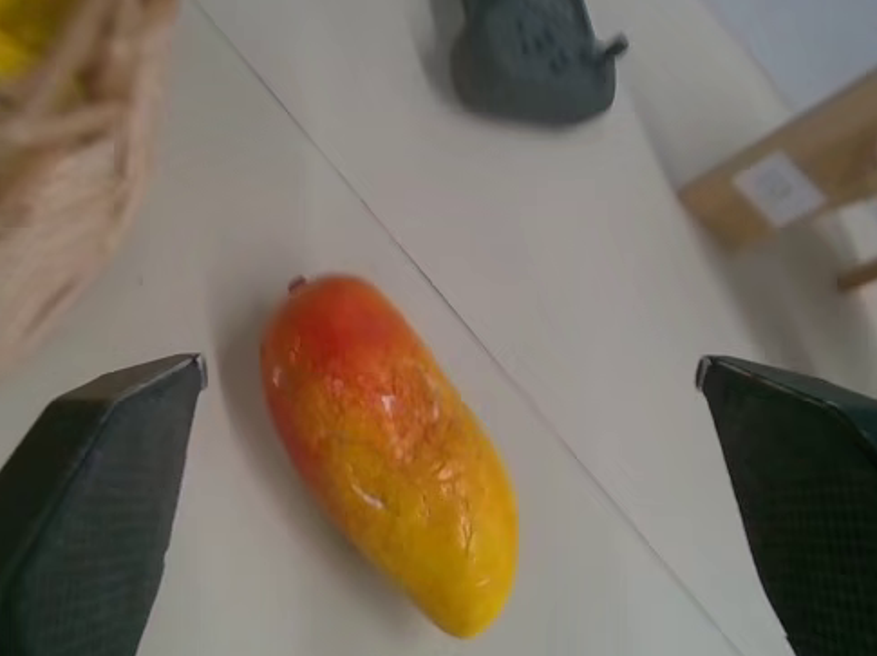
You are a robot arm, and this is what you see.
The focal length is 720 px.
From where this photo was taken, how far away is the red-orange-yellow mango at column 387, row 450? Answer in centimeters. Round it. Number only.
20
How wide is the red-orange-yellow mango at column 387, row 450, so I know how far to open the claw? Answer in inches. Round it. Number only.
2
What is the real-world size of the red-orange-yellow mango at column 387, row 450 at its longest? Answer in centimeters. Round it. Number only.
11
